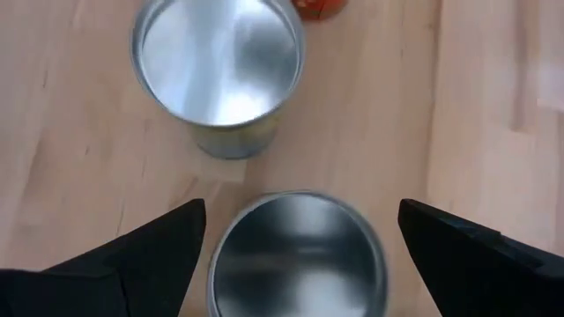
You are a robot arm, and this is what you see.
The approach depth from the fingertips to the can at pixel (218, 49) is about 2.9 centimeters.
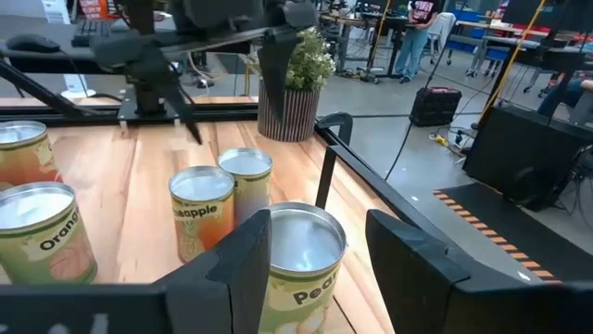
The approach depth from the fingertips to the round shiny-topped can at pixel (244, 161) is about 26.5 centimeters.
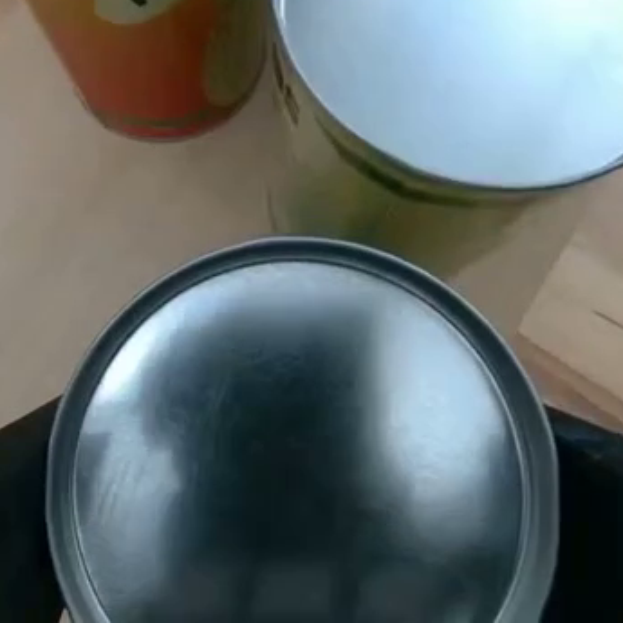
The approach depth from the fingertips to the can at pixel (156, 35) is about 5.8 centimeters.
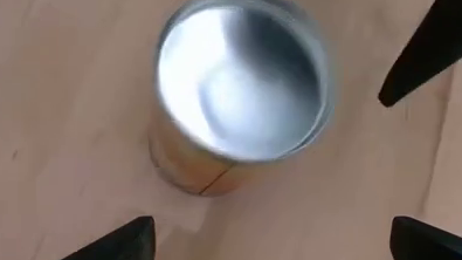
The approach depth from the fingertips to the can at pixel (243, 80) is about 4.7 centimeters.
